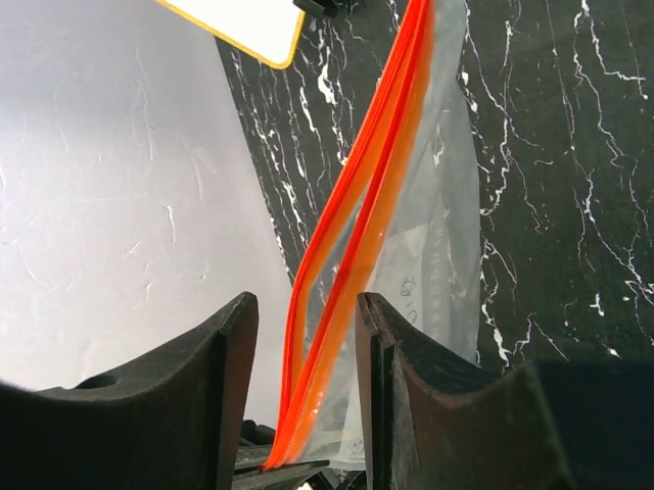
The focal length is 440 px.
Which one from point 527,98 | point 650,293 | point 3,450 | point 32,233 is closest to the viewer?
point 3,450

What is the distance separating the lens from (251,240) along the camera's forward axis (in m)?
0.74

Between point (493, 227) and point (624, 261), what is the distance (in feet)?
0.32

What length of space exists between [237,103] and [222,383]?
639mm

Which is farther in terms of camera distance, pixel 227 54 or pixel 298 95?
pixel 227 54

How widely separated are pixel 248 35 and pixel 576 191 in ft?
1.15

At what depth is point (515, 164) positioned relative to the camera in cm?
31.1

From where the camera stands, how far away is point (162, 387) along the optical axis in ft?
0.23

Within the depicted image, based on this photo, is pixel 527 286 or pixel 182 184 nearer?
pixel 527 286

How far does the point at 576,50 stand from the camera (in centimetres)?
25.4

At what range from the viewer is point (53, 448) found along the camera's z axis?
0.04 metres

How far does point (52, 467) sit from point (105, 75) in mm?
701

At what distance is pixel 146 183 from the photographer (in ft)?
2.15

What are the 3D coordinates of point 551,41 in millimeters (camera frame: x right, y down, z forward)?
(134, -122, 264)

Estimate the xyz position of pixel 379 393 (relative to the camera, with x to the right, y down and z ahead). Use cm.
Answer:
(1.0, 2.9, 8.5)

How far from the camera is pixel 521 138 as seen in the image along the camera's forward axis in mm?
301

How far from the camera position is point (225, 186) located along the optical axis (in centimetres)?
71.2
